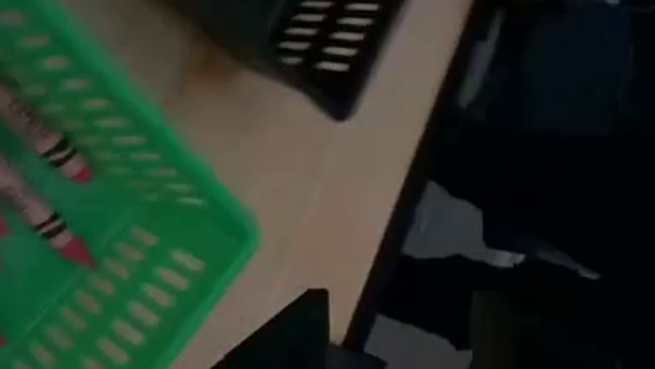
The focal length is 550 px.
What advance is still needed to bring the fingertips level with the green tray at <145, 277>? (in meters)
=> 0.069
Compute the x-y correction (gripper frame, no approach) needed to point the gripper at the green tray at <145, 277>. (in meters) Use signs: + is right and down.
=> (-0.079, 0.025)
